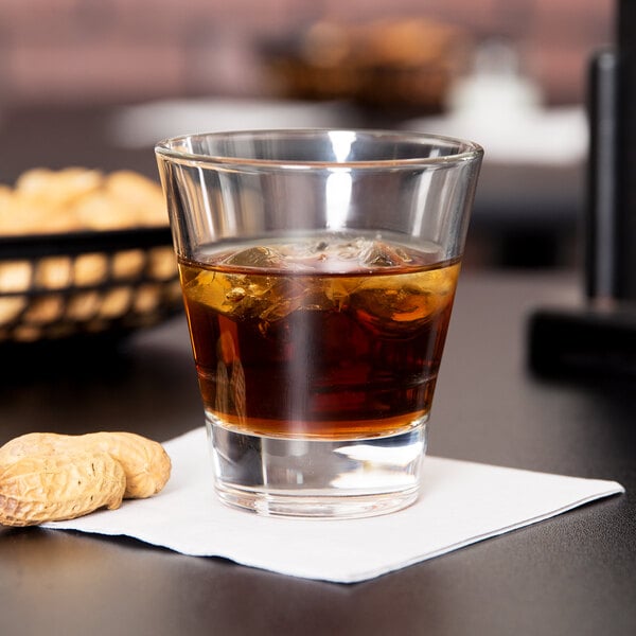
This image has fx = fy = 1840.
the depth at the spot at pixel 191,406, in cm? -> 67.8
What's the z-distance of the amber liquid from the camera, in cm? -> 51.3
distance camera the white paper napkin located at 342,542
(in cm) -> 49.5
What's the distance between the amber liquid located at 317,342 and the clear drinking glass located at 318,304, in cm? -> 1.1
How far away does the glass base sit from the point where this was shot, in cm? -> 51.1
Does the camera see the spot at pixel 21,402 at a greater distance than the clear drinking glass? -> Yes.
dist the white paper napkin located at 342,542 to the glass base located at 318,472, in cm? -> 2.5
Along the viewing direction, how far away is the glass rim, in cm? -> 50.2
